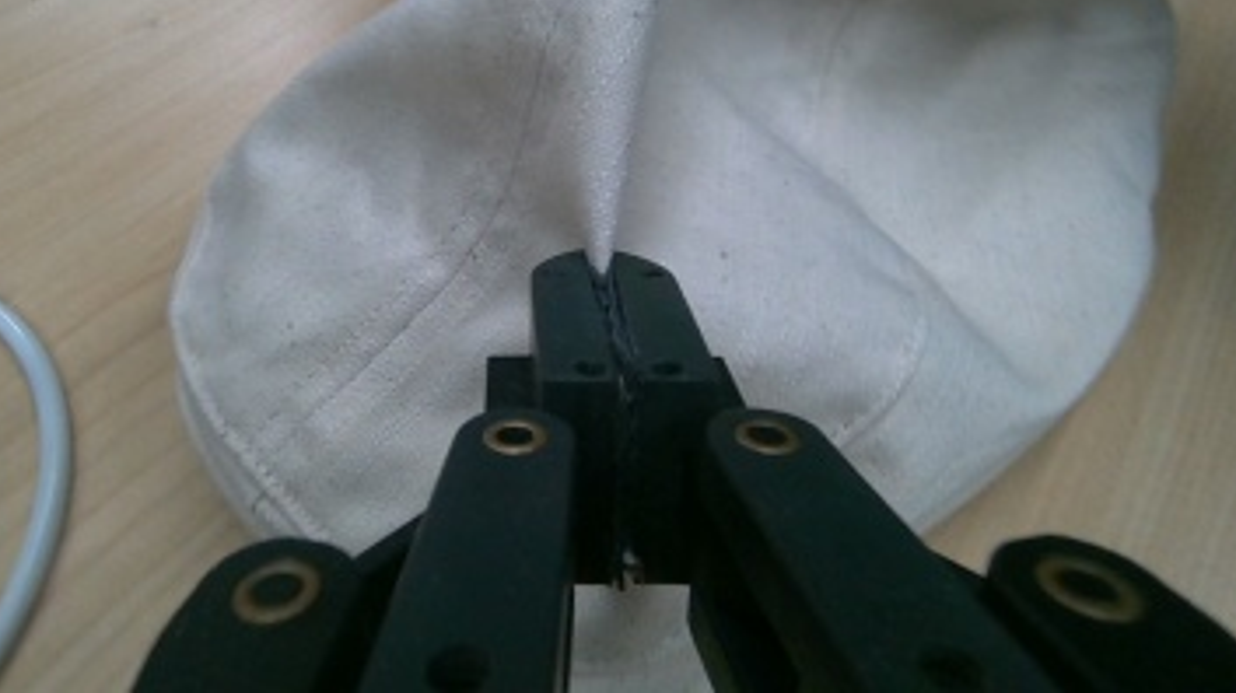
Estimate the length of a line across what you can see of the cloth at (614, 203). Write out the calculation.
True size ≈ 21.1 cm
Edge pixels: (208, 203), (1146, 203)
Apparent size = 1146 − 208 = 938 px
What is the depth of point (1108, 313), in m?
0.166
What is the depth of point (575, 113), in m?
0.110
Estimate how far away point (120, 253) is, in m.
0.189
